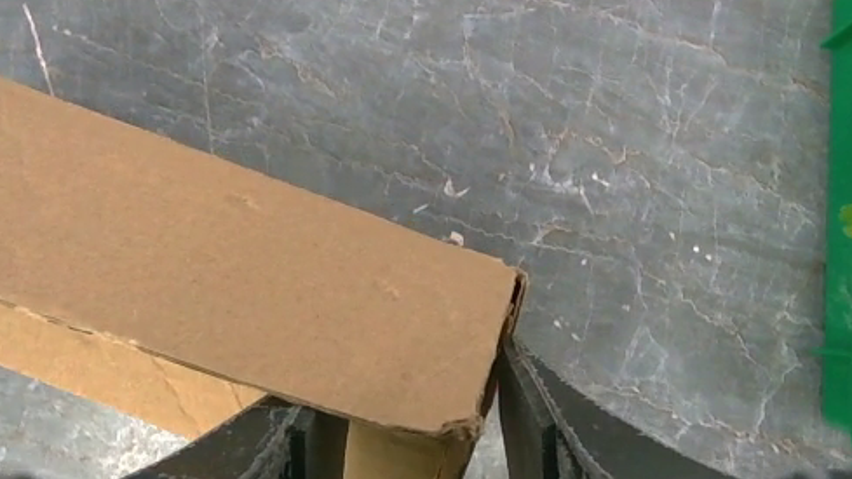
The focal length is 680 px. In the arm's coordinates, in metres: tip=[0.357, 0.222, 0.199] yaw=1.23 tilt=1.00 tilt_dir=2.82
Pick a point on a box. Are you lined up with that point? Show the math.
Box: at (61, 244)
Where the gripper would land if lowered vertically: (422, 350)
Error right in the image ≈ -0.066 m
Error up in the image ≈ 0.020 m
Image right, in the arm's axes = (cos(yaw), sin(yaw)) = (cos(1.23), sin(1.23)) = (0.334, 0.942)
Image up, in the arm's axes = (-sin(yaw), cos(yaw)) = (-0.942, 0.334)
Move = error right * image right + error up * image up = -0.066 * (0.334, 0.942) + 0.020 * (-0.942, 0.334) = (-0.041, -0.055) m
Goal = tip + move = (0.357, 0.222) + (-0.041, -0.055) = (0.316, 0.167) m
Length of the move = sqrt((-0.041)^2 + (-0.055)^2) = 0.069 m
Lined up (within 0.02 m)? 0.069 >= 0.02, so no
